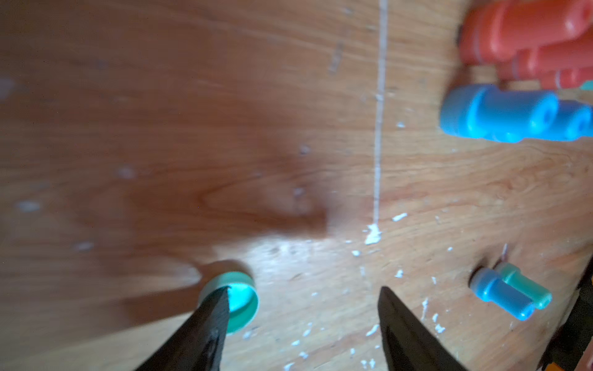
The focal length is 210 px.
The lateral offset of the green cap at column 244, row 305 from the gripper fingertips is 2.7 centimetres left.
